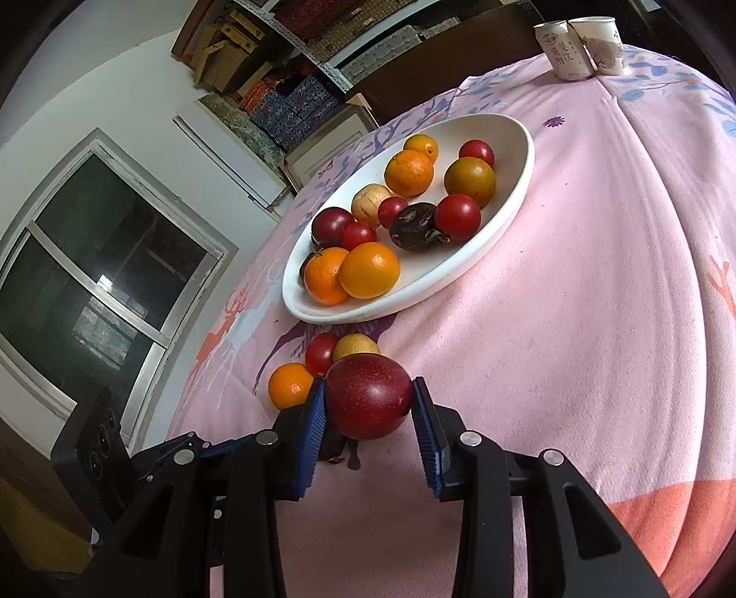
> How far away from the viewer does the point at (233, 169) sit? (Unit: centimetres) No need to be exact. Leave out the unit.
127
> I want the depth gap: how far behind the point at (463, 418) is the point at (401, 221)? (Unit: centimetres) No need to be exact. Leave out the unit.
7
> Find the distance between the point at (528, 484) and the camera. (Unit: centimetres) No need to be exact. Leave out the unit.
6
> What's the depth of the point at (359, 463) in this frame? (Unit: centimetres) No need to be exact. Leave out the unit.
14
